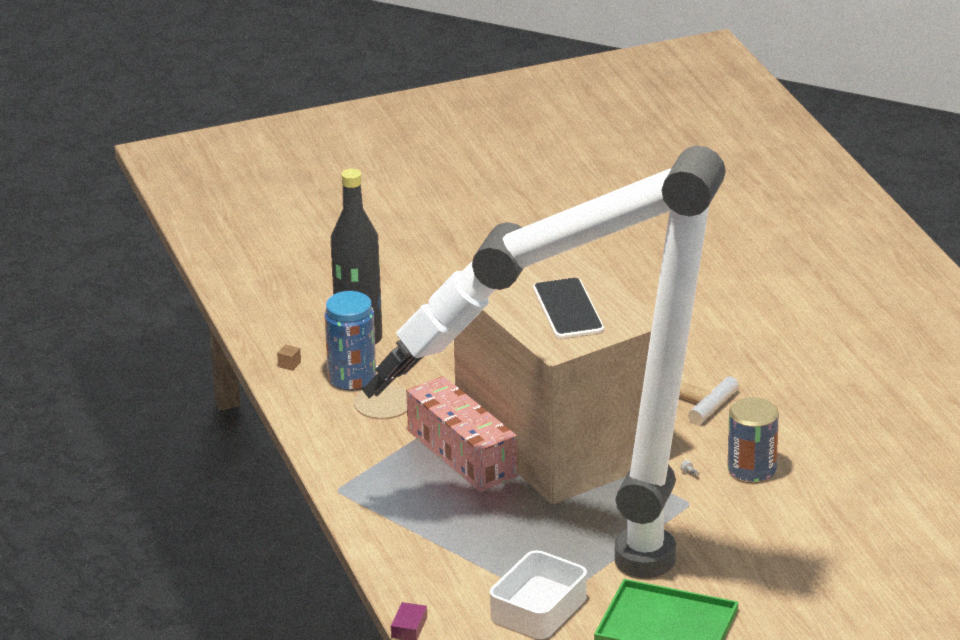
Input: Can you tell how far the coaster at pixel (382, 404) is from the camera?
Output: 4.86 meters.
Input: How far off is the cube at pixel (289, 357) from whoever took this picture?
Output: 4.95 meters.
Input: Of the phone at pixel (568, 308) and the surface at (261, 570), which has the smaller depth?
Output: The phone at pixel (568, 308).
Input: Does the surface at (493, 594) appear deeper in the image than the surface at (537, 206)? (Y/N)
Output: N.
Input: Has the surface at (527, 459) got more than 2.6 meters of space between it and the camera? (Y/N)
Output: Y.
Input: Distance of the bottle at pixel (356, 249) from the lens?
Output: 4.91 meters.
